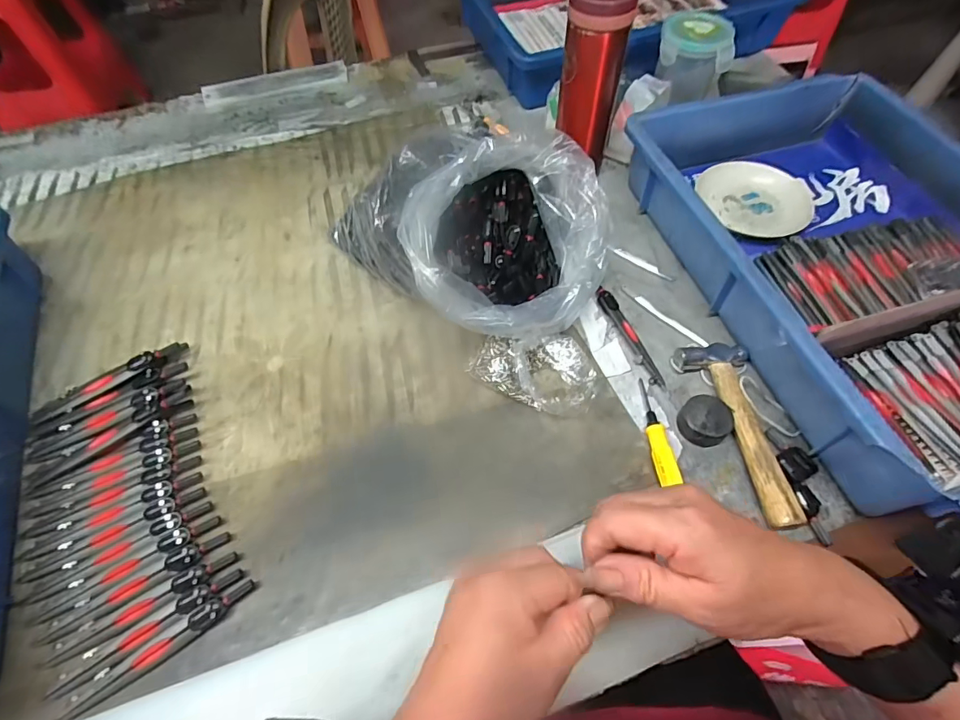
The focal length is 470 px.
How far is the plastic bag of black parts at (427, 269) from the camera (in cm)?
43.6
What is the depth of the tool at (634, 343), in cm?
43.6
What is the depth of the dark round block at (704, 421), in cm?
38.2
